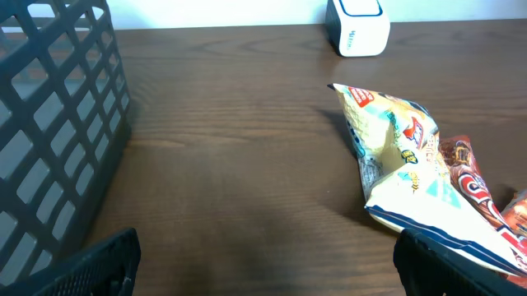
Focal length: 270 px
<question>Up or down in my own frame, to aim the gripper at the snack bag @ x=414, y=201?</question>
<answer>The gripper should go down.</answer>
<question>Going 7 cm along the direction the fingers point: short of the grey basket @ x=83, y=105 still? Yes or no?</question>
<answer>yes</answer>
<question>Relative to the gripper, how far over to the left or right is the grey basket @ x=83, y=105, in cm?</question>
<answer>14.5 cm to the left or so.</answer>
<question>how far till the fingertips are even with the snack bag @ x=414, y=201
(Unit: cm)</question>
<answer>Estimated 7.7 cm.</answer>
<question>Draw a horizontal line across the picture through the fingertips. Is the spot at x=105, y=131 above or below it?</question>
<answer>The spot at x=105, y=131 appears above the fingertips in the picture.</answer>
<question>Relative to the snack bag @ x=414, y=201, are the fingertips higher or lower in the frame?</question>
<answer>The fingertips are lower in the frame.</answer>
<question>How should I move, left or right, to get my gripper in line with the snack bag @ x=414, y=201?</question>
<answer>Right.</answer>
